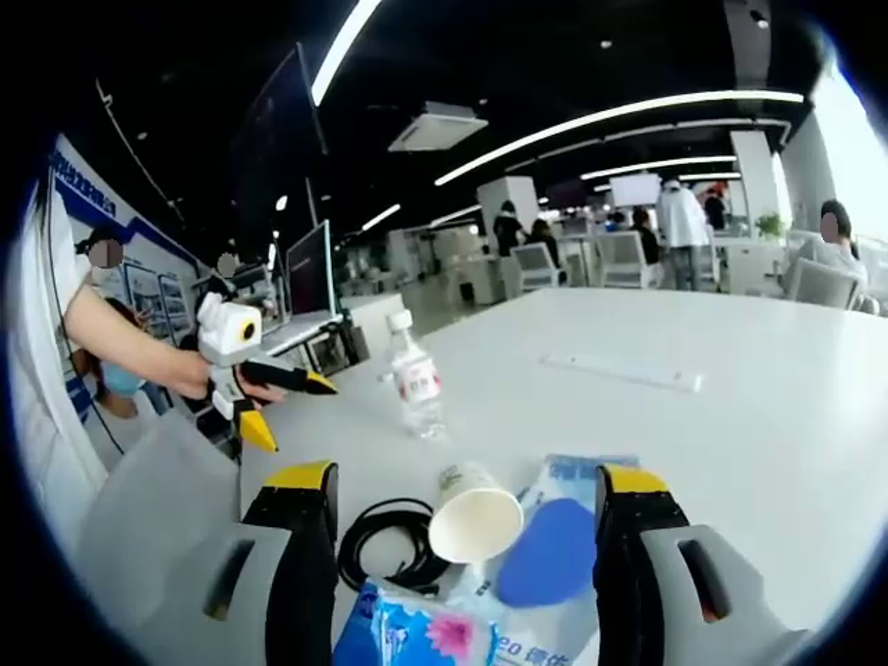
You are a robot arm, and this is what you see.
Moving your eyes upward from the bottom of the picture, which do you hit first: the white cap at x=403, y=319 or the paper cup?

The paper cup.

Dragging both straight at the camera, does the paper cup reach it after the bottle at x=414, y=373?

No.

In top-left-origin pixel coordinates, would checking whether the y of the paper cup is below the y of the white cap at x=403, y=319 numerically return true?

No.

